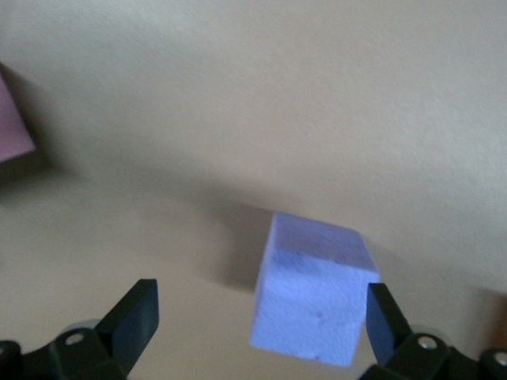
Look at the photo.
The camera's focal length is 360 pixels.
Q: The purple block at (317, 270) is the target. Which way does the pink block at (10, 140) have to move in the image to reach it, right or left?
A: right
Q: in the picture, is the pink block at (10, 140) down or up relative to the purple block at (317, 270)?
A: up
